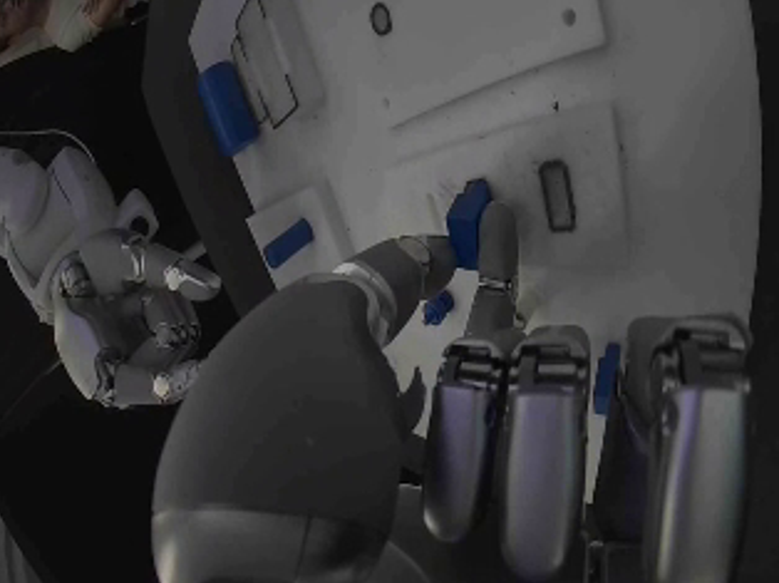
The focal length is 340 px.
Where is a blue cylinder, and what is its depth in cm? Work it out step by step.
Position in the image: (222, 97)
Endpoints: (210, 68), (242, 146)
Size in pixels = sqrt((242 - 210)^2 + (146 - 68)^2) = 84 px
Real size: about 5.9 cm
Distance = focal length * real size / size in pixels = 340 * 5.9 / 84 = 23.9 cm
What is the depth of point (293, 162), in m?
0.242
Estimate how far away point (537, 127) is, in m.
0.116
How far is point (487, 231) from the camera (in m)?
0.126
